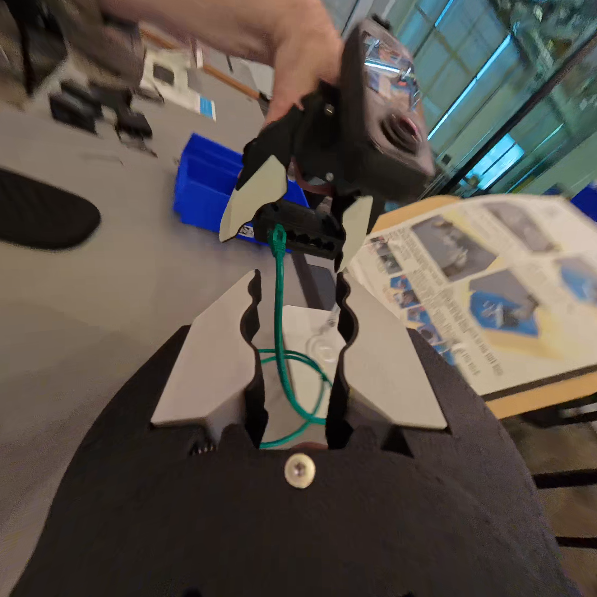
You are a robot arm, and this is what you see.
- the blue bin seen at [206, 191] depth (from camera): 18.2 inches
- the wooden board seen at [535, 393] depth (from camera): 10.6 inches
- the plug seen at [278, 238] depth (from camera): 8.1 inches
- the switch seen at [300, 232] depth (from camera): 8.7 inches
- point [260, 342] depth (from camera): 17.4 inches
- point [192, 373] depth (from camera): 2.9 inches
